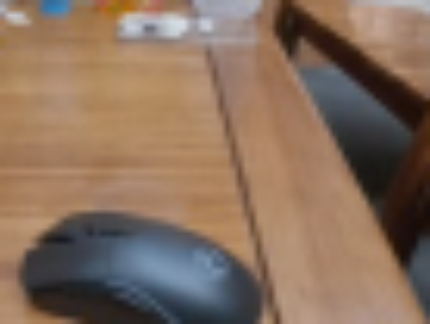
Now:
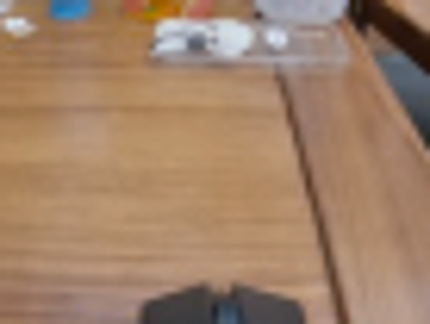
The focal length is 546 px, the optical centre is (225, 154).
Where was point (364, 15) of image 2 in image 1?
[295, 28]
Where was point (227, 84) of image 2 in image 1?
[170, 56]
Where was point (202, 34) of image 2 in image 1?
[153, 23]
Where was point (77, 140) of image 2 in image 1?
[71, 83]
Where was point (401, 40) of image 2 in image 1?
[329, 50]
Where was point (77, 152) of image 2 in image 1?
[72, 89]
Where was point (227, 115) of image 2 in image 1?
[170, 70]
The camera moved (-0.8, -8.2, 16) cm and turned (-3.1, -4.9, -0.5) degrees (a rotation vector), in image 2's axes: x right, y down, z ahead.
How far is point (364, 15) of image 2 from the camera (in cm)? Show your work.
Same point in image 1: (295, 28)
Lens distortion: too large to triangulate
Depth ≈ 110.3 cm
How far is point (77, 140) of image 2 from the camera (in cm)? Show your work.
Same point in image 1: (71, 83)
Lens distortion: too large to triangulate
Depth ≈ 31.6 cm
